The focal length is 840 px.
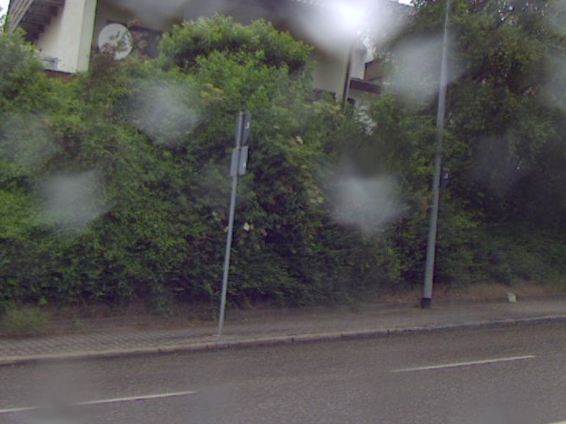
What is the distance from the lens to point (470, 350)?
12.3 metres

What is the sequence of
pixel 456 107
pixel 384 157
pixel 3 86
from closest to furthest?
1. pixel 3 86
2. pixel 384 157
3. pixel 456 107

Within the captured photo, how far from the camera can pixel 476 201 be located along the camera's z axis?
2276 centimetres

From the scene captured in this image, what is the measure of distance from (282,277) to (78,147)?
15.6ft

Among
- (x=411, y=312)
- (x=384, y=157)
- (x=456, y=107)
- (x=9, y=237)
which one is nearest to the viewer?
(x=9, y=237)

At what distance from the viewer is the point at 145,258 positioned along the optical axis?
46.9 feet

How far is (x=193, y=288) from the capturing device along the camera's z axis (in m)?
15.2

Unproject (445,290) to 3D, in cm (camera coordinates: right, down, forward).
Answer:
(367, 174, 1936)

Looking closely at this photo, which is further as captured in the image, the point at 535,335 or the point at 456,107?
the point at 456,107

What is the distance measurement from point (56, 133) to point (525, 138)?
10.6 m

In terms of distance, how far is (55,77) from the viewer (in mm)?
16097

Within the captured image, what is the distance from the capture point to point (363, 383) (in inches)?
366

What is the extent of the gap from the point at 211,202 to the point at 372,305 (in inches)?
179

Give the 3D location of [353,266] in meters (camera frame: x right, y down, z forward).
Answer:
(1.43, 1.09, 17.39)

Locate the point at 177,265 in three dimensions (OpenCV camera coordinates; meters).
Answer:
(-1.87, 0.91, 14.71)

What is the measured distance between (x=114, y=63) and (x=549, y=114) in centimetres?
994

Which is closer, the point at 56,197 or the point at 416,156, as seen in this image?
the point at 56,197

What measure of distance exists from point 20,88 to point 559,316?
1191 centimetres

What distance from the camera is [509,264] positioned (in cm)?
2182

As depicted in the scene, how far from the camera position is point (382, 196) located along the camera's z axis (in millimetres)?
17931

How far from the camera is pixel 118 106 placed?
639 inches

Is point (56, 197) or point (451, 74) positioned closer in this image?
point (56, 197)

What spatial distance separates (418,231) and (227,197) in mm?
6447
